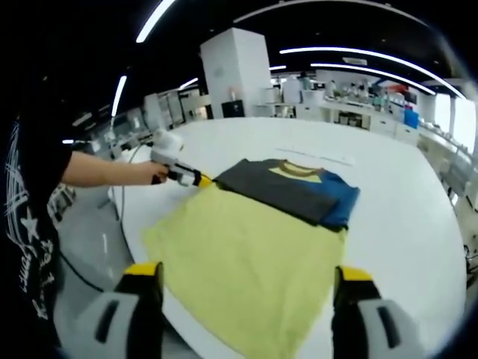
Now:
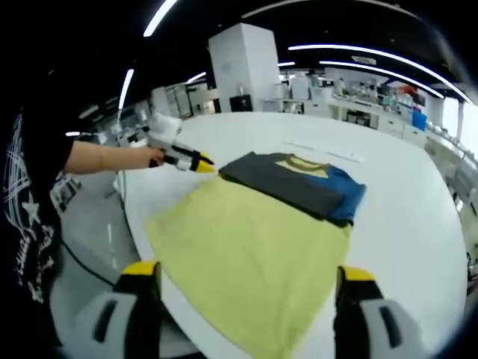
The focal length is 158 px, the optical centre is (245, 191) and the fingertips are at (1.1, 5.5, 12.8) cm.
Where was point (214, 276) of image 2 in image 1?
[211, 284]
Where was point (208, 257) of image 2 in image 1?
[204, 266]
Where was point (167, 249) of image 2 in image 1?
[164, 259]
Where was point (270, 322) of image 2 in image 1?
[268, 328]
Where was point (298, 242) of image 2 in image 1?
[293, 249]
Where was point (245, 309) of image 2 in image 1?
[242, 315]
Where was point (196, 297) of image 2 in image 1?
[193, 304]
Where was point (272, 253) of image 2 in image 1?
[268, 260]
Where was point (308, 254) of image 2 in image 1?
[303, 260]
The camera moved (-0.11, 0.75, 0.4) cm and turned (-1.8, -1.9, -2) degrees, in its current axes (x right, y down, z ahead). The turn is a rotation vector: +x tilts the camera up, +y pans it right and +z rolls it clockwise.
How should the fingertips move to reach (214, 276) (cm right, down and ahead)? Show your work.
Same point in image 1: (211, 284)
Lens distortion: too large to triangulate
Depth by eye ≈ 20.0 cm
Right of the camera ≈ -4.4 cm
Down from the camera ≈ 12.1 cm
From the fingertips = (right, down, depth) − fingertips = (-4.4, 12.1, 20.0) − (1.1, 5.5, 12.8) = (-5.5, 6.6, 7.2) cm
Would the fingertips close on that exact spot? no
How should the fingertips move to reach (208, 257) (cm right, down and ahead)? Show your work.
Same point in image 1: (204, 266)
Lens distortion: small
Without the rotation = (204, 266) rotated by (1.8, 1.9, 2) degrees = (208, 258)
Shift in y = 258 − 257 = 1 px, too small to triangulate
Depth by eye ≈ 22.8 cm
Right of the camera ≈ -5.9 cm
Down from the camera ≈ 10.4 cm
From the fingertips = (right, down, depth) − fingertips = (-5.9, 10.4, 22.8) − (1.1, 5.5, 12.8) = (-7.0, 4.9, 10.0) cm
Would the fingertips close on that exact spot? no
